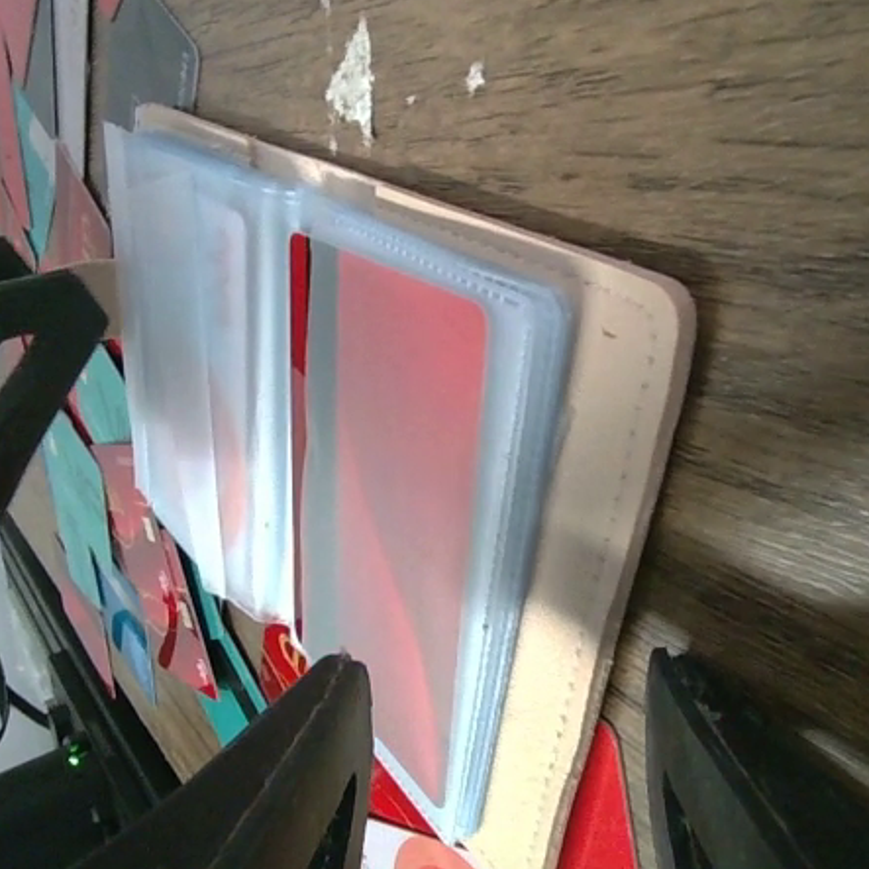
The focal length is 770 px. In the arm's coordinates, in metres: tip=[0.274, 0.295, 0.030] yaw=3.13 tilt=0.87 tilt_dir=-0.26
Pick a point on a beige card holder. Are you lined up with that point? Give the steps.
Beige card holder: at (638, 316)
Going straight down, the gripper lands at: (575, 665)
Gap right in the picture ≈ 0.007 m
Gap up in the picture ≈ 0.047 m
Picture right, in the arm's axes = (cos(yaw), sin(yaw)) = (cos(3.13), sin(3.13)) = (-1.000, 0.012)
Picture up, in the arm's axes = (-sin(yaw), cos(yaw)) = (-0.012, -1.000)
Move = gap right · picture right + gap up · picture up = 0.007 · (-1.000, 0.012) + 0.047 · (-0.012, -1.000) = (-0.008, -0.047) m
New position = tip + move = (0.274, 0.295) + (-0.008, -0.047) = (0.266, 0.248) m
Length of the move = √((-0.008)² + (-0.047)²) = 0.048 m
Lined up (within 0.02 m)? 0.048 ≥ 0.02, so no
